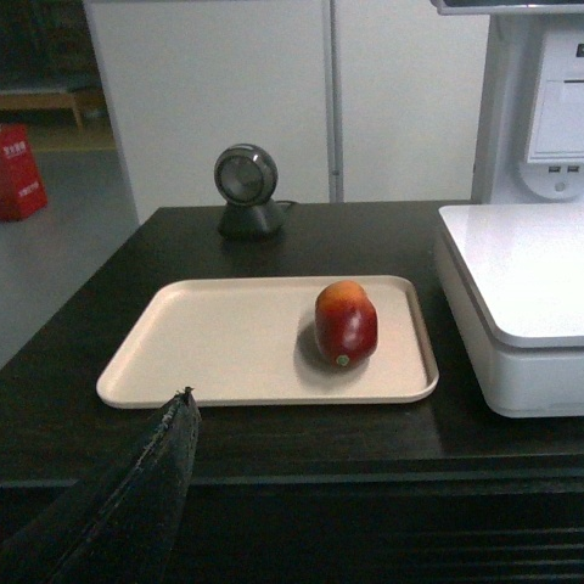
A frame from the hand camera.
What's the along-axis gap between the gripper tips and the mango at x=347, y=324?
Roughly 28.7 cm ahead of the tips.

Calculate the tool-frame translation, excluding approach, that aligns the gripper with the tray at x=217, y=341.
The gripper should go 14.3 cm left and 21.7 cm down.

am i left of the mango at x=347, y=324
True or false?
false

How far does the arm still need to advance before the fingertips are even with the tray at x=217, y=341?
33.5 cm forward.

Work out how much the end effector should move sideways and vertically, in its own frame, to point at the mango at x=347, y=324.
It's 1.0 cm left and 16.5 cm down.

